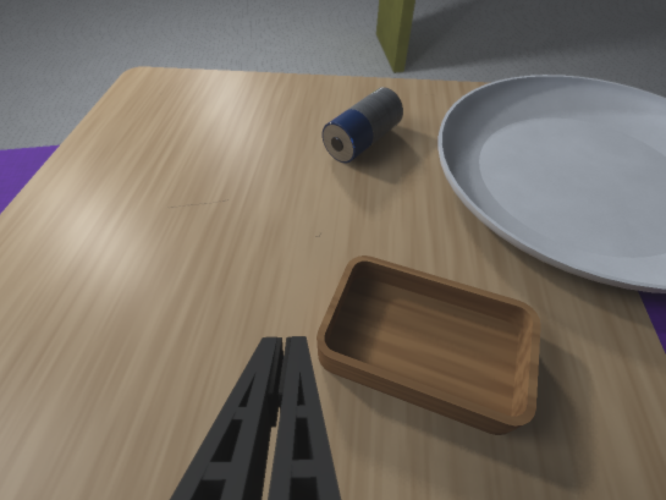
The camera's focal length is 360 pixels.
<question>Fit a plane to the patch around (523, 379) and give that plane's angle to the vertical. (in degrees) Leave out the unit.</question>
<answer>1</answer>
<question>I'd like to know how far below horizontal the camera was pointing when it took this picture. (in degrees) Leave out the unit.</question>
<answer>52</answer>
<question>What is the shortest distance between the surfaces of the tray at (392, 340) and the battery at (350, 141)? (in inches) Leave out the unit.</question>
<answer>3.1</answer>
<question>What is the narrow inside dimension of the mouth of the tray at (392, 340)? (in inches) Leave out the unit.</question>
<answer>1.8</answer>
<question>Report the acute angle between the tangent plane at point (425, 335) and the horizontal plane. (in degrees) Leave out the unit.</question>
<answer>0</answer>
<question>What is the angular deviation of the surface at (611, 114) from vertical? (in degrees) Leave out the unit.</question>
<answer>73</answer>
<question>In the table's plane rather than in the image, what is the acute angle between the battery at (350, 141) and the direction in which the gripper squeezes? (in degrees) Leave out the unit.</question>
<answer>47</answer>
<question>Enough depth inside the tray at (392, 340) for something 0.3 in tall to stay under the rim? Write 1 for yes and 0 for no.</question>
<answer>1</answer>
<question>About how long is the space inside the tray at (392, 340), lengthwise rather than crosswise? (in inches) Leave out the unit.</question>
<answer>3.0</answer>
